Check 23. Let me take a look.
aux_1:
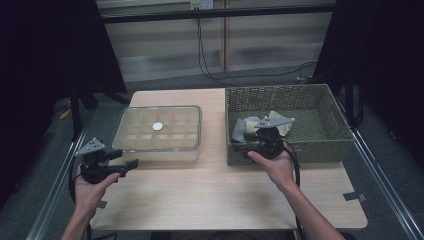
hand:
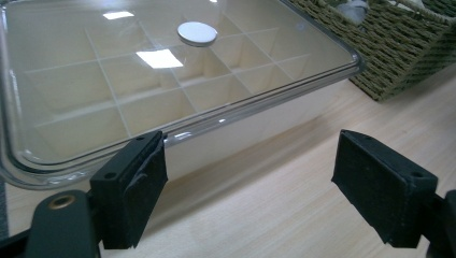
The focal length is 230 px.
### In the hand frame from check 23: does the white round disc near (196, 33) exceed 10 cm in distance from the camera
yes

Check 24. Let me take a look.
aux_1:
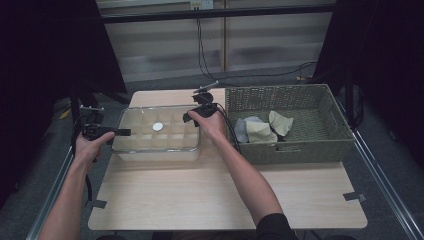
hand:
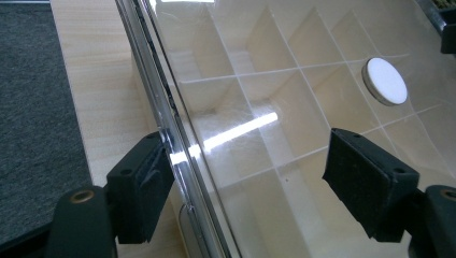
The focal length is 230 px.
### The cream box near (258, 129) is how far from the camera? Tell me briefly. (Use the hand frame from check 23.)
21.5 cm, roughly.

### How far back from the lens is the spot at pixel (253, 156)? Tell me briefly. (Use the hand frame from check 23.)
Estimated at 23.8 cm.

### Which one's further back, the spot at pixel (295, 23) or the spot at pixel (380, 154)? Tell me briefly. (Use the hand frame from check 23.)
Looks like the spot at pixel (295, 23).

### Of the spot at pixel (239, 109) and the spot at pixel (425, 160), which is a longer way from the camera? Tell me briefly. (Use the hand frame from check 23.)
I'd go with the spot at pixel (425, 160).

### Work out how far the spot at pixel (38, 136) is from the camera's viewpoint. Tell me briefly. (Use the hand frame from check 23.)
Approximately 15.4 cm.

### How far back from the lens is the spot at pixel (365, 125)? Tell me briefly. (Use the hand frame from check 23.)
It's roughly 29.8 cm from the lens.

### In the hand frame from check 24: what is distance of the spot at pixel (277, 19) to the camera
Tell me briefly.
I'd say 20.9 cm.

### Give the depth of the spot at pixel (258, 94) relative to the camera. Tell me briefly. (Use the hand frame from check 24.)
It's 19.5 cm away.

